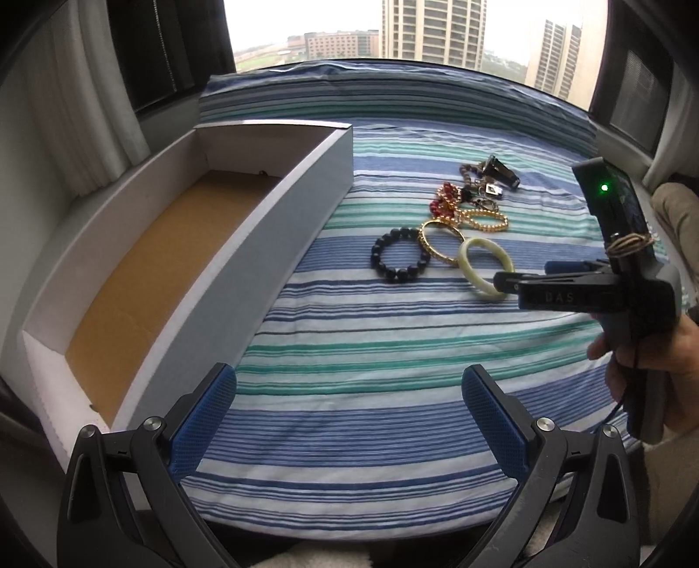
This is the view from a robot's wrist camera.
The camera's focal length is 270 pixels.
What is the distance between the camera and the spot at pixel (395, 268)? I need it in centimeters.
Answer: 30.1
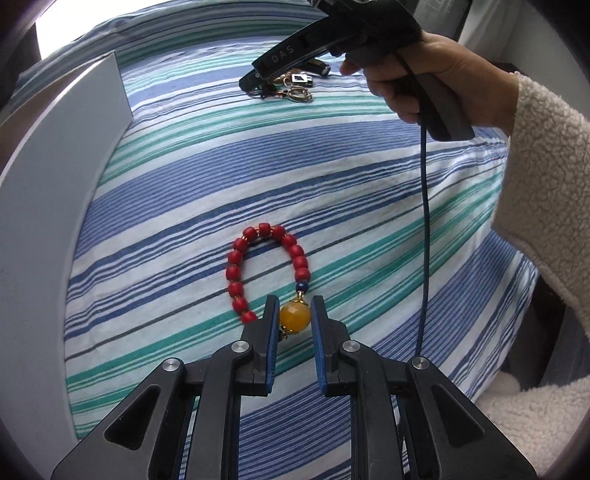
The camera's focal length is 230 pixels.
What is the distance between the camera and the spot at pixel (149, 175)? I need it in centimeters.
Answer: 16.6
